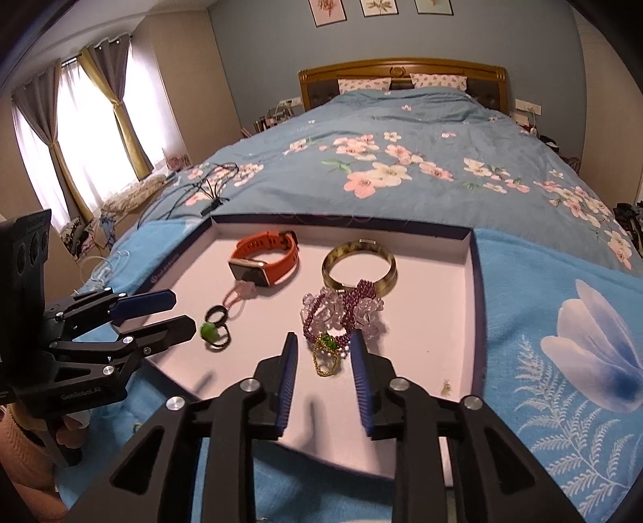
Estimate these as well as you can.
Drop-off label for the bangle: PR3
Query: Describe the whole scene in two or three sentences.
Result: A bedroom is seen from behind a black gripper, with a shallow tray of small accessories resting on a bed covered in blue floral fabric. The tray holds a watch, a bangle, a beaded bunch and hair ties. Behind it are a headboard, pillows, framed pictures on a wall and a bright curtained window.
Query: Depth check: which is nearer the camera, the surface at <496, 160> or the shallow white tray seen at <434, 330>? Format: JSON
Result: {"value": "shallow white tray seen at <434, 330>"}
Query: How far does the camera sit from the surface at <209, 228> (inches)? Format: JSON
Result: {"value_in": 11.3}
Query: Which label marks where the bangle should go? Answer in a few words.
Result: PR3
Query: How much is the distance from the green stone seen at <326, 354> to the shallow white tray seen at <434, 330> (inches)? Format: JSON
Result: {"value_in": 3.0}
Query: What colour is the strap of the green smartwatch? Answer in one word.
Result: Orange
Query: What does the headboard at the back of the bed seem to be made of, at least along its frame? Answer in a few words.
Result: Brown wood
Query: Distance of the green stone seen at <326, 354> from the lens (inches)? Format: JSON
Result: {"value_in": 6.2}
